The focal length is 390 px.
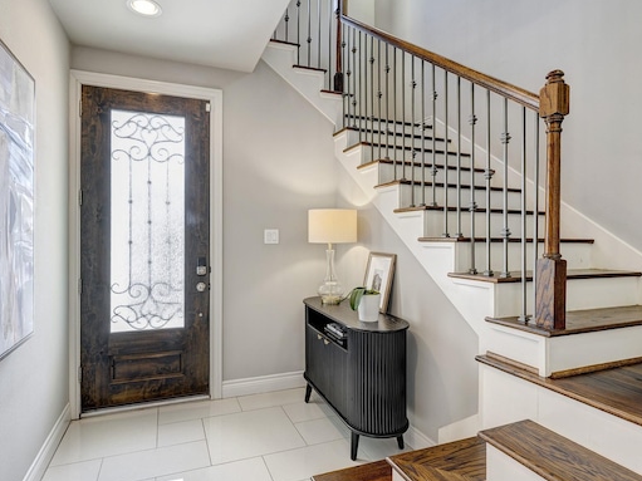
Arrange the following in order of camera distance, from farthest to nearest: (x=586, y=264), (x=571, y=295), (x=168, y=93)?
(x=168, y=93), (x=586, y=264), (x=571, y=295)

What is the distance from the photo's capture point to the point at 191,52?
2.77 meters

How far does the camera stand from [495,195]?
266 centimetres

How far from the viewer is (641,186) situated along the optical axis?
216 centimetres

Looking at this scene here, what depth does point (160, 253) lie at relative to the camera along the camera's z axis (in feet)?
9.30

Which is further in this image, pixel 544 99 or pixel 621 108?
pixel 621 108

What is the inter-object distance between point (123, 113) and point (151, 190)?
573 mm

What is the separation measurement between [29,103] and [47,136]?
36 cm

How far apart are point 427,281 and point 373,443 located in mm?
1072

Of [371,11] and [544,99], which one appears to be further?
[371,11]

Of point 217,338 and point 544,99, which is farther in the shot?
point 217,338

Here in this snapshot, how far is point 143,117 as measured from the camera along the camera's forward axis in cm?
281

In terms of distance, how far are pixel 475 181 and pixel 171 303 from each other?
2.42 meters

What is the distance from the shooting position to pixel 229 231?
119 inches

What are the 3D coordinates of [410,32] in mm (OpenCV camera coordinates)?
(893, -2099, 3948)

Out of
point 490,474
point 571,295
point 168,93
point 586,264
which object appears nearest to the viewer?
point 490,474

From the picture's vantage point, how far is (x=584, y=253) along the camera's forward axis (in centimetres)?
238

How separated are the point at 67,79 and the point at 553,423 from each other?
328 centimetres

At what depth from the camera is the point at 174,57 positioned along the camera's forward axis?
9.32 ft

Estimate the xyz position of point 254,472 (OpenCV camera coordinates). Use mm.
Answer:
(-364, 1261, 2110)

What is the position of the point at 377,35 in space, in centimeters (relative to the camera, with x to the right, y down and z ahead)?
(37, -135, 258)

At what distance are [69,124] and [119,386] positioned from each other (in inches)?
73.3

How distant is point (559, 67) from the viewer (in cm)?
258
